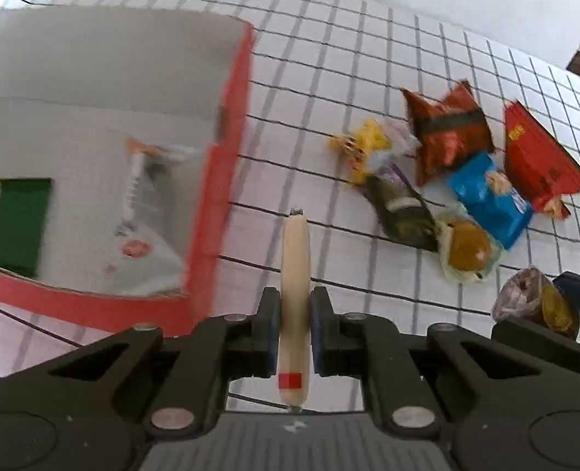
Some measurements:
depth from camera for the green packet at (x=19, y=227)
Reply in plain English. Maybe 264 mm.
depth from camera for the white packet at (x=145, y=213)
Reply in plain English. Maybe 244 mm.
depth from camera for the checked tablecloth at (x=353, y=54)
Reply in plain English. Maybe 423 mm.
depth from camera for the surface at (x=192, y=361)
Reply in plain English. Maybe 80 mm.
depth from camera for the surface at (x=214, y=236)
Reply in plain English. Maybe 241 mm.
